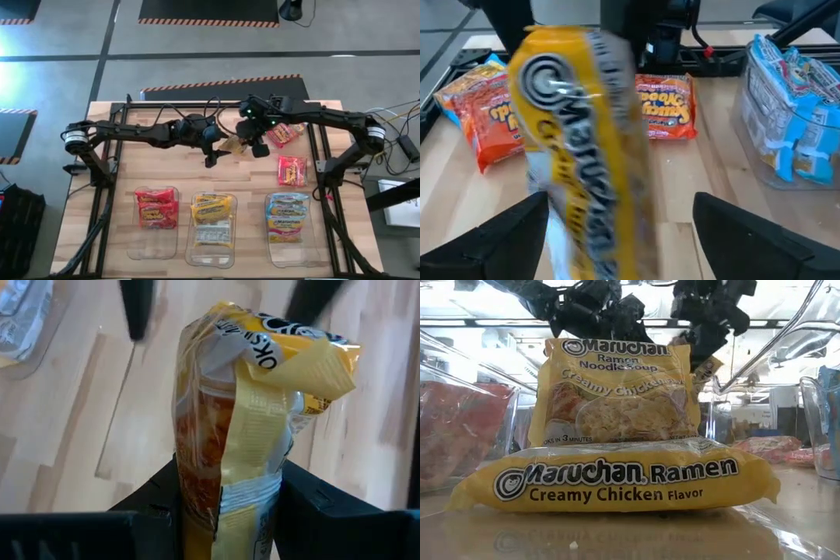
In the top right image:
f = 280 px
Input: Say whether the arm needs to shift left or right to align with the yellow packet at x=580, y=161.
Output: left
